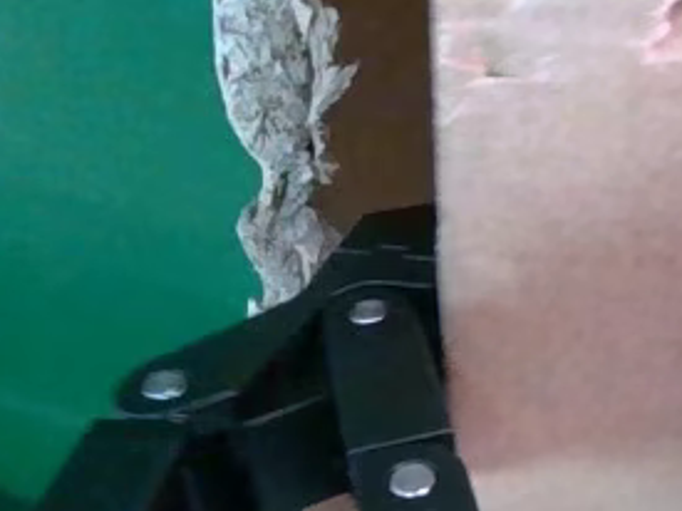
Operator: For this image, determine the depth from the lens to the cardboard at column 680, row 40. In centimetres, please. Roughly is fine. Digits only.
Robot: 10
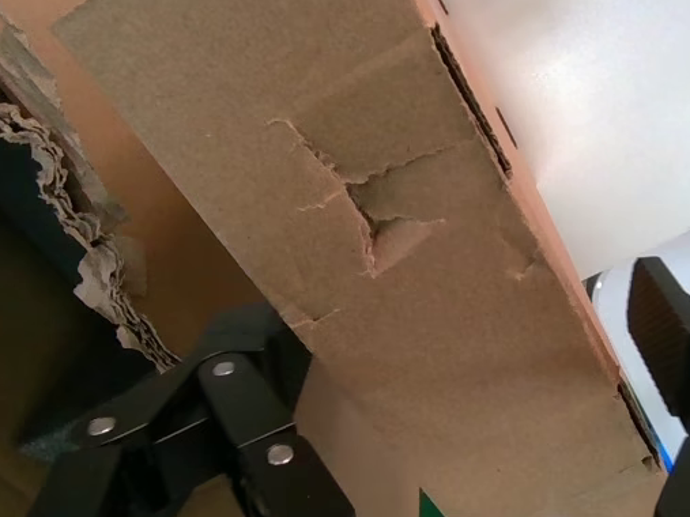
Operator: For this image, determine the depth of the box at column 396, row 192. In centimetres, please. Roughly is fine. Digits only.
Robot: 10
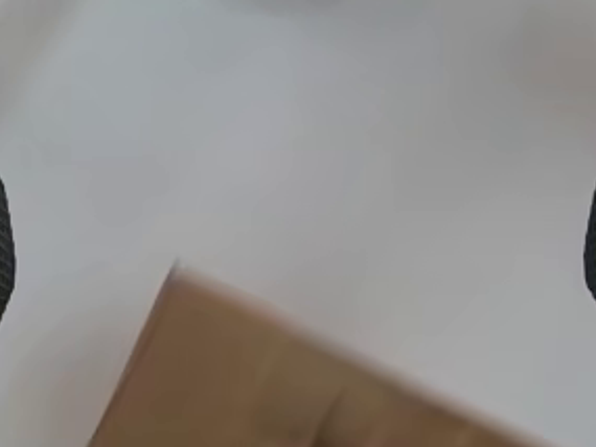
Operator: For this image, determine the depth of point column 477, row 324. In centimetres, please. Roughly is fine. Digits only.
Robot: 45
